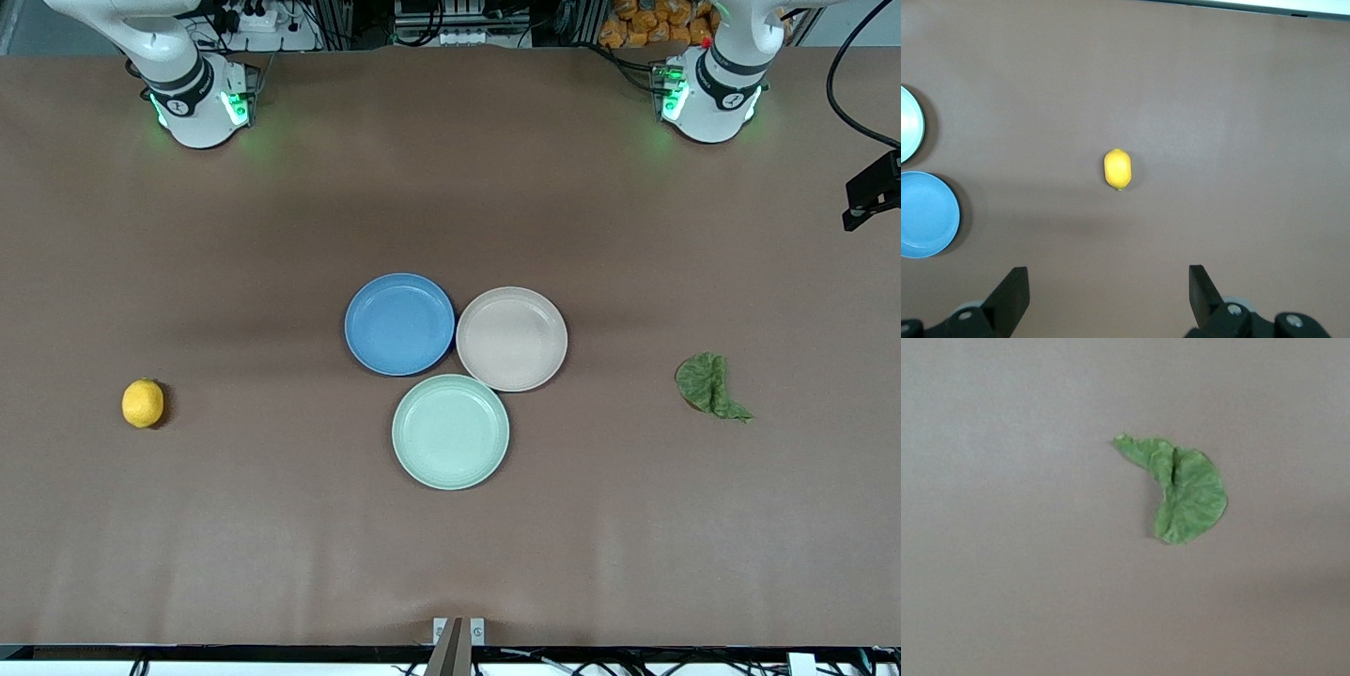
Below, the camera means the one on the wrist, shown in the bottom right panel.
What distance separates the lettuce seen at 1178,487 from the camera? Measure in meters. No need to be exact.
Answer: 0.61 m.
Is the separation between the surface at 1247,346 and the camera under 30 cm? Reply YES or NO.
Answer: NO.
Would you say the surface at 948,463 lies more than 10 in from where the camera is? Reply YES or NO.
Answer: YES.
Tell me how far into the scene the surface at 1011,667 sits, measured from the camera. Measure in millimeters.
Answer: 660 mm.
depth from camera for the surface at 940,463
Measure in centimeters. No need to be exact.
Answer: 64 cm.
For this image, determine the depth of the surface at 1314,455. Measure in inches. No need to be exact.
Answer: 24 in.
